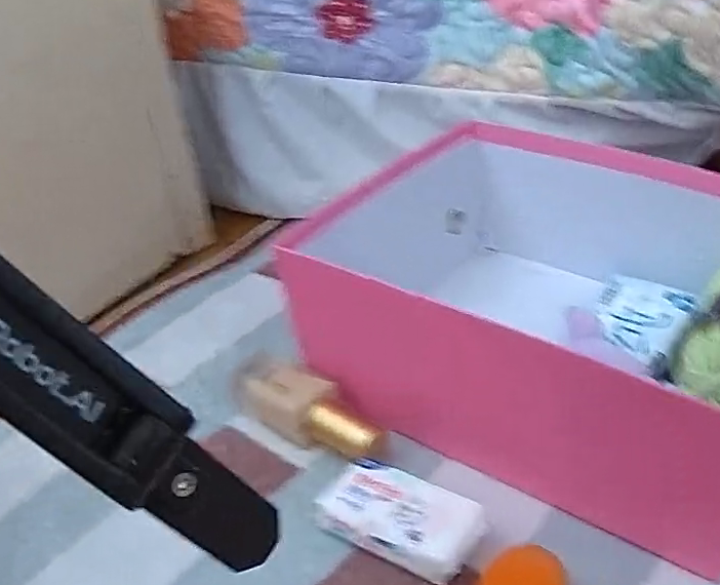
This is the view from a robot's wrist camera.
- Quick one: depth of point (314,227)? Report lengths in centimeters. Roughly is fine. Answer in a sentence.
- Measured from the camera, point (314,227) is 46 centimeters away.
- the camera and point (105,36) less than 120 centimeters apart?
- Yep.
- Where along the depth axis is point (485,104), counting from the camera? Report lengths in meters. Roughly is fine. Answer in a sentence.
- The camera sees point (485,104) at a depth of 0.61 meters.
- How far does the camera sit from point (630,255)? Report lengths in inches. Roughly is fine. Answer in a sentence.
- From where the picture was taken, point (630,255) is about 20 inches away.
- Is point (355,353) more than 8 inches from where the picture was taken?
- Yep.
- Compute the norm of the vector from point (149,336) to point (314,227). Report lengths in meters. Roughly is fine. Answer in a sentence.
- Point (149,336) and point (314,227) are 0.19 meters apart.
